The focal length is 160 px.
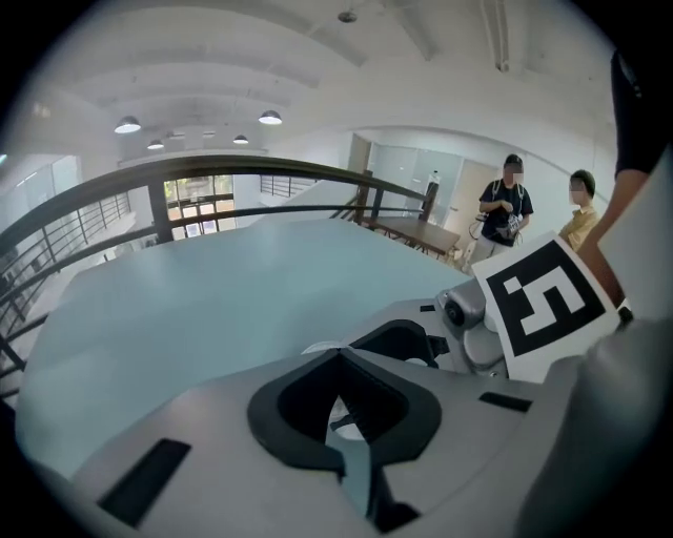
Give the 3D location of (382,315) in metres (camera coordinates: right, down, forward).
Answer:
(0.046, 0.047, 0.156)

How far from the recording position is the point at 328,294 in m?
0.317

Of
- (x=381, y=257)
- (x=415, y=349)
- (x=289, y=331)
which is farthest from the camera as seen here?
(x=381, y=257)

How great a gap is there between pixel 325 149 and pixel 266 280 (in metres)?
4.782

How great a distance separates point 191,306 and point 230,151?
6798mm

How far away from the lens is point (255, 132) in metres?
4.329

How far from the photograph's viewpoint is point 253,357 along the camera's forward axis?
180 mm

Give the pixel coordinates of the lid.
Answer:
(315, 349)

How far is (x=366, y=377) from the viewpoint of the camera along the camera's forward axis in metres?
0.073

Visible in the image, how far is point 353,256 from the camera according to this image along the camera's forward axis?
491mm

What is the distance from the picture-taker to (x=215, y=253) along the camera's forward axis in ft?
1.263

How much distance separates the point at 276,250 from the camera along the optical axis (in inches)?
17.90

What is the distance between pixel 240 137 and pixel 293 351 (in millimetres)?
6978

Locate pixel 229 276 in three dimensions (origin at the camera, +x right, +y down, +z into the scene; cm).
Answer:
(-23.5, 1.5, 31.2)

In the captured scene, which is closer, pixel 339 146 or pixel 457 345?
pixel 457 345

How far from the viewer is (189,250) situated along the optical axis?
0.377 meters

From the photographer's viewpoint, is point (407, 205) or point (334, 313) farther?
point (407, 205)

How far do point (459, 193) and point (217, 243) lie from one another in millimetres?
4929
